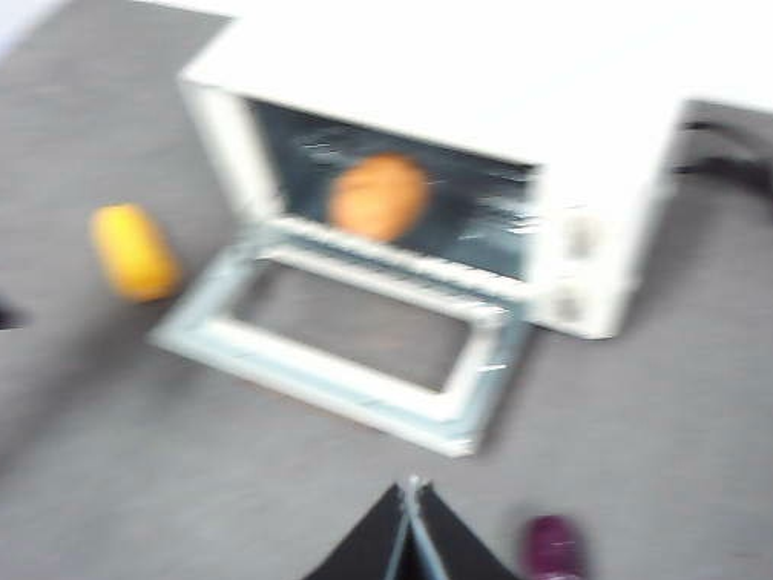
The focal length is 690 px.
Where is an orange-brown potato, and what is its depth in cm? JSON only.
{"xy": [378, 200], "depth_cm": 56.4}
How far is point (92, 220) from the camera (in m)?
0.75
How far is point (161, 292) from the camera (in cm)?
67.0
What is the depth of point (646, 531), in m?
0.53
